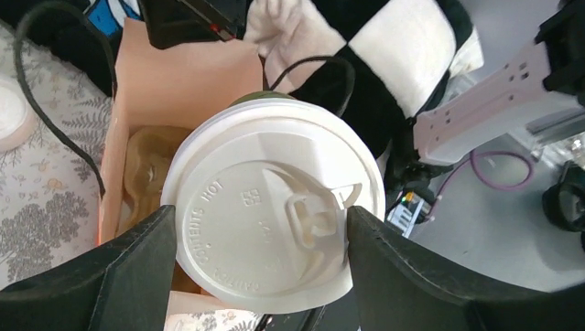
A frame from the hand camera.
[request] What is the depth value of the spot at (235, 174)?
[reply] approximately 5.5 in
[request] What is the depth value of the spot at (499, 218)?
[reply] approximately 28.5 in
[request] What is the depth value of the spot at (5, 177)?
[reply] approximately 18.4 in
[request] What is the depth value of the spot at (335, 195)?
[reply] approximately 5.6 in
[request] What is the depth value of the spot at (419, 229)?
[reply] approximately 26.0 in
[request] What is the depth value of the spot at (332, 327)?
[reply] approximately 21.9 in
